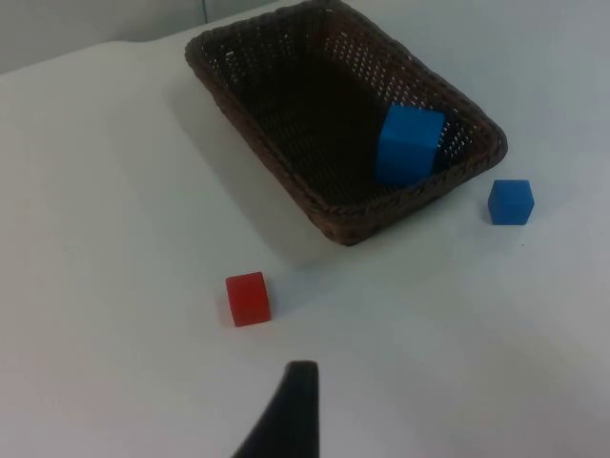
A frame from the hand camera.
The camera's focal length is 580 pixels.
Working right-to-left across the frame, which of the small blue block located at [511, 199] and the small red block located at [249, 301] gets handled last, the small red block located at [249, 301] or the small blue block located at [511, 199]? -> The small red block.
Measuring horizontal pixel position from the image's left edge, is the small red block located at [249, 301] nearer to that edge than the small blue block located at [511, 199]? -> Yes.
